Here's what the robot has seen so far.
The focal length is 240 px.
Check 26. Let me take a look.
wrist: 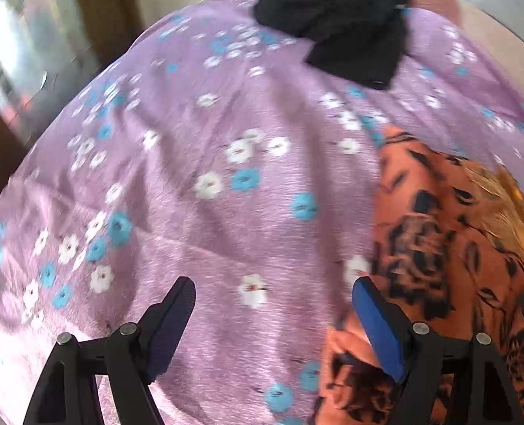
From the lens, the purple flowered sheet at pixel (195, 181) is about 189 millimetres away.
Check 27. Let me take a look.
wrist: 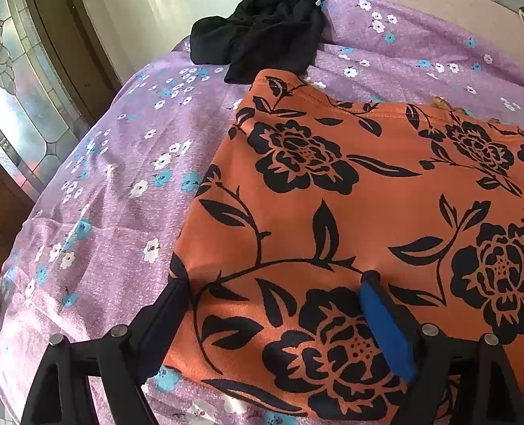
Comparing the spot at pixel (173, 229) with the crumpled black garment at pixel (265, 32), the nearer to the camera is the spot at pixel (173, 229).
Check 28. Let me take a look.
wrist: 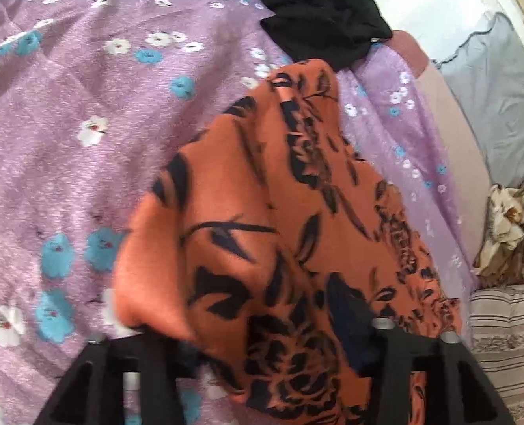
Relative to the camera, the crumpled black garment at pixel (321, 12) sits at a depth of 274 millimetres.
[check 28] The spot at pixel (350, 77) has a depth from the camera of 365 millimetres.
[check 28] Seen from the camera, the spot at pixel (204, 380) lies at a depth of 96 millimetres.
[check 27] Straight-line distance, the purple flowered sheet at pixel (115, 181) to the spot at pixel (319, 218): 248 millimetres.
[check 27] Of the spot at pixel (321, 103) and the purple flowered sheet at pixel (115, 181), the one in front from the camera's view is the spot at pixel (321, 103).
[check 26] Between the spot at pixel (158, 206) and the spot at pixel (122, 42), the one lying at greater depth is the spot at pixel (122, 42).
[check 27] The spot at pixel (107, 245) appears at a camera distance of 191 millimetres.
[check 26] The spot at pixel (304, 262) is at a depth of 153 millimetres.
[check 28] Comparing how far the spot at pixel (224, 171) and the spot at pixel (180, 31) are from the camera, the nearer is the spot at pixel (224, 171).
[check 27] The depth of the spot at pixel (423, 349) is 57 millimetres.
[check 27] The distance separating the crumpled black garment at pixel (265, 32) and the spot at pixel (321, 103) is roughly 245 millimetres.
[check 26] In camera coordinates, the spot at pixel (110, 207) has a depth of 175 millimetres.
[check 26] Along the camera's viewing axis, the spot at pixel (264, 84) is 252 millimetres out.
